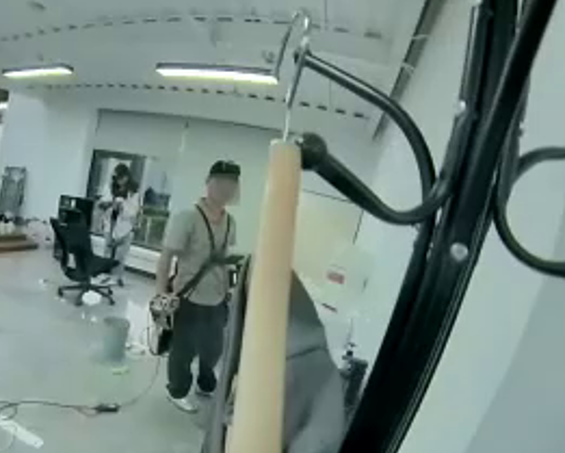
The distance between the lens and the point at (31, 118) is 4.34 m.
A string stretched from the point at (31, 118) to the point at (5, 298) would measure 3.23 m.
The scene depth at the point at (133, 434) is 1.45 m.
The point at (241, 113) and the point at (182, 185) are 1.18 m apart.
